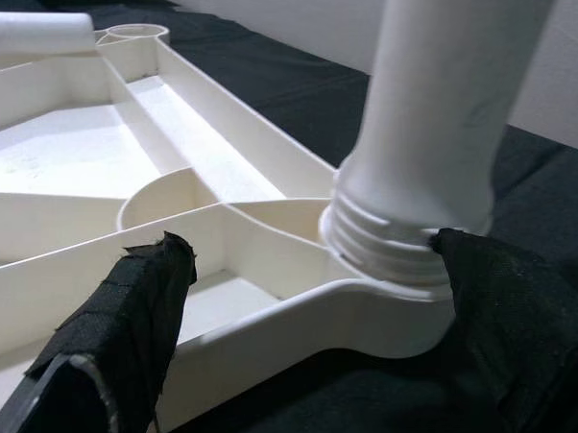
depth check: the surface at (523,391) beyond the surface at (277,136)? Write 1 for yes and 0 for no.
Answer: 0
How far into the scene is the surface at (359,271), counting from the camera?
Answer: 13 cm.
Measure how far the surface at (359,271) and the surface at (471,225) are from each other.
Answer: 4 cm.
Along the viewing direction, how far away is the surface at (285,44)?
Answer: 55 cm.
What's the camera depth reading for the surface at (523,275)?
Answer: 7 cm.
distance from camera to the surface at (280,236)?
Answer: 15 cm.
